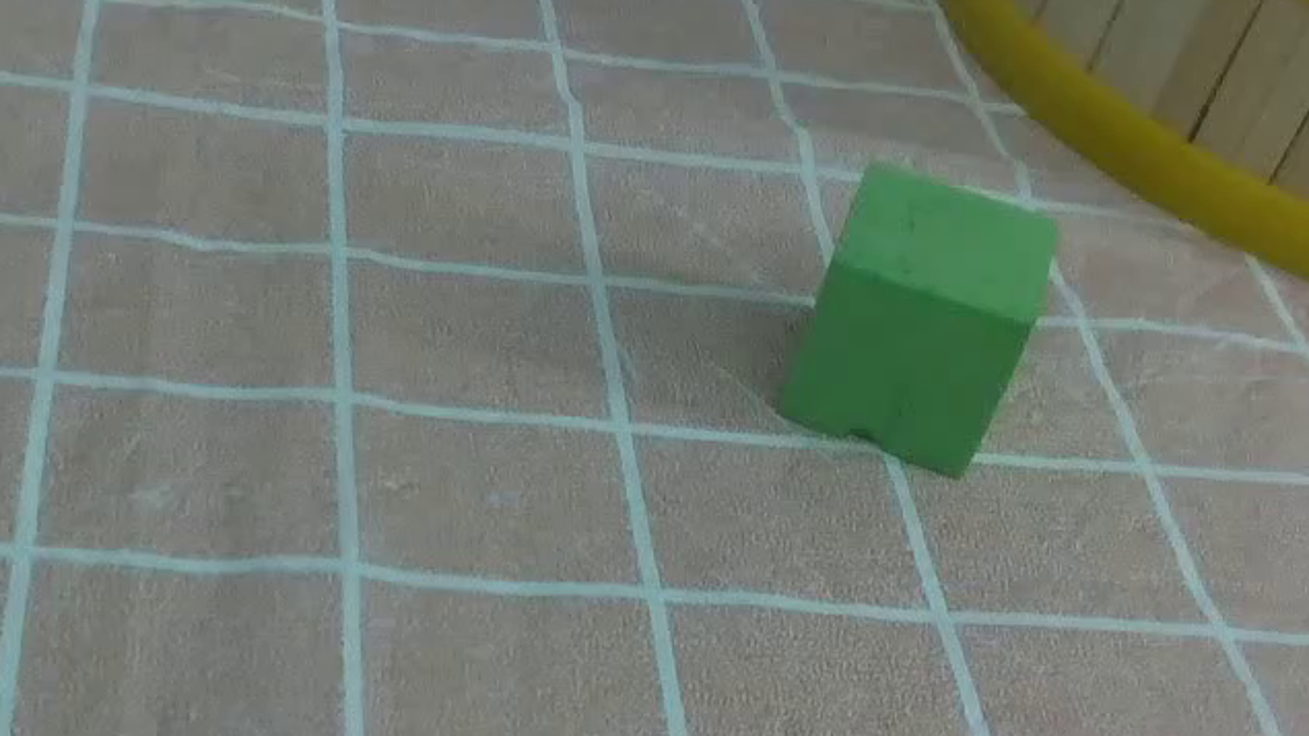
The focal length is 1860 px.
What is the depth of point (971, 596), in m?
0.301
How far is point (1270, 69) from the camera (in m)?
0.367
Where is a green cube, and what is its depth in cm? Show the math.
Pixel: (934, 289)
Edge pixels: (876, 444), (970, 193)
Size in the image = √((970 − 876)² + (444 − 193)²) = 268 px
Real size ≈ 4.6 cm
Distance = focal length × real size ÷ size in the image = 1860 × 4.6 ÷ 268 = 31.9 cm
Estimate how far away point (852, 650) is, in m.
0.287
